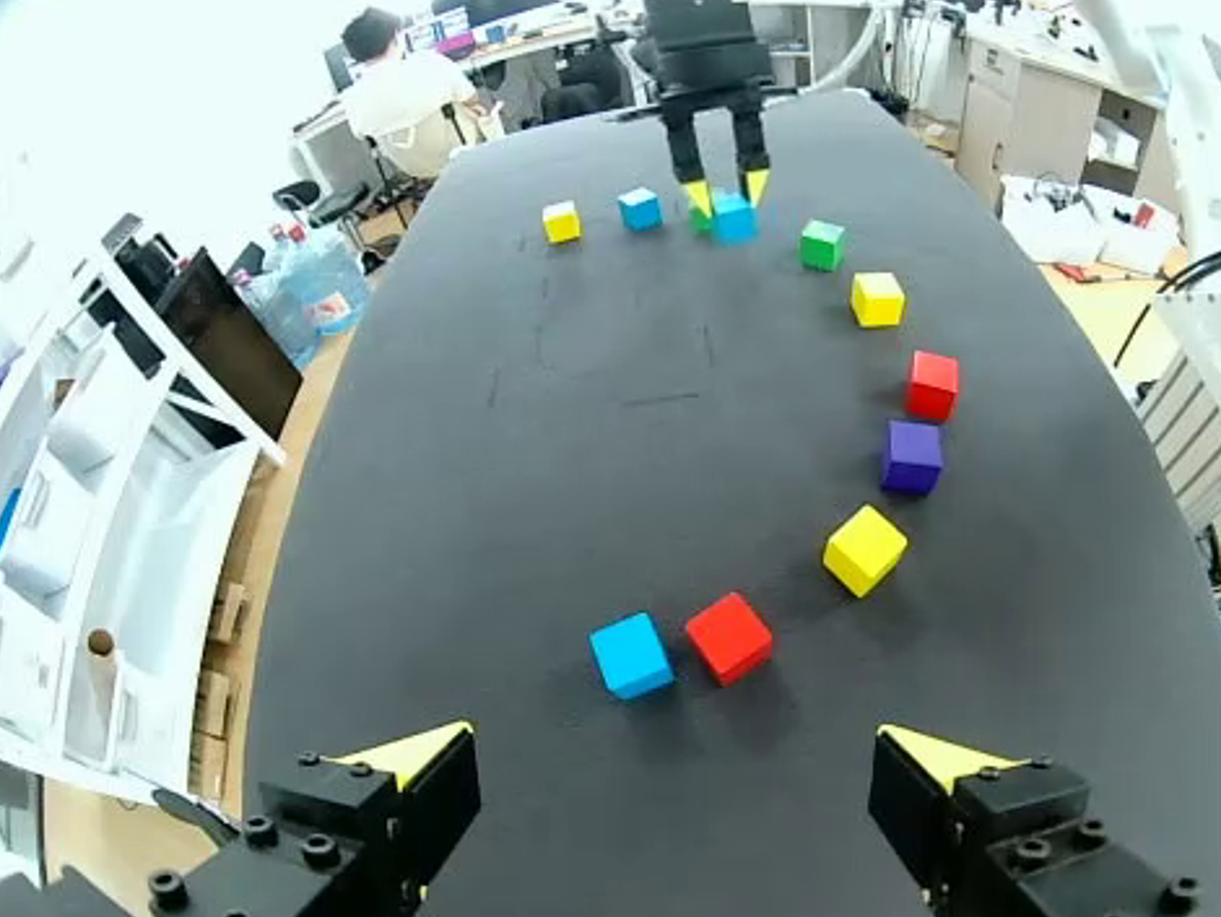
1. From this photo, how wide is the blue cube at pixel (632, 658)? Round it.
3 cm
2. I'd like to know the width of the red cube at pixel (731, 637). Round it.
3 cm
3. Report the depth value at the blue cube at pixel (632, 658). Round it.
25 cm
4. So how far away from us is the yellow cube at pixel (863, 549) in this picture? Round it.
26 cm
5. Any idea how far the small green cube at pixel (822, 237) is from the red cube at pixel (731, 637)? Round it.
33 cm
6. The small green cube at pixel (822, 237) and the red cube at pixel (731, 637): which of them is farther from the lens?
the small green cube
